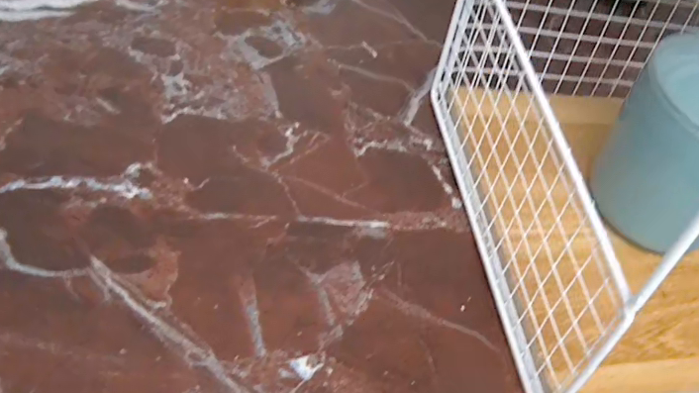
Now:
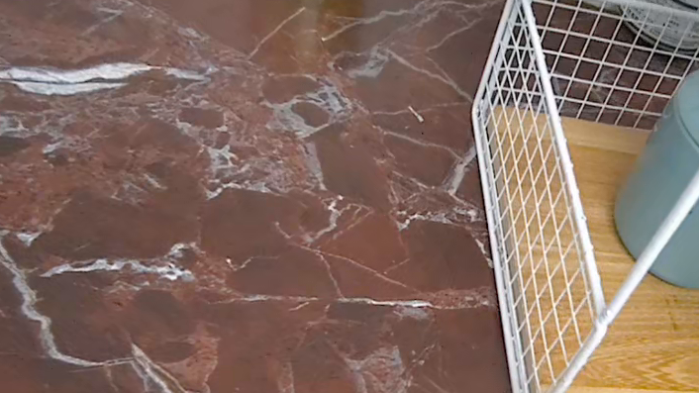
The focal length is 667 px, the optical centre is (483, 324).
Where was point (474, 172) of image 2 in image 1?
[428, 105]
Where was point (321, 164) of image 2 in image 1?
[276, 94]
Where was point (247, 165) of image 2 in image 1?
[201, 93]
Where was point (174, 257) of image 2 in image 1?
[131, 177]
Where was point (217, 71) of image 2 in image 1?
[168, 3]
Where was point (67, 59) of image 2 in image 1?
out of view
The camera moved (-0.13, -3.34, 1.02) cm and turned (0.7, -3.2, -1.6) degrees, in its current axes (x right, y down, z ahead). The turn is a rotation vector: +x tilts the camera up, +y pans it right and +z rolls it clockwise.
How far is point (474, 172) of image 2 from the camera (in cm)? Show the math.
Match in image 1: (428, 105)
Lens distortion: small, but non-square pixels can throw off triangulation
Estimated depth ~ 37.0 cm
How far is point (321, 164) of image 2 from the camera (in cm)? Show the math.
Match in image 1: (276, 94)
Lens distortion: small, but non-square pixels can throw off triangulation
Estimated depth ~ 33.9 cm
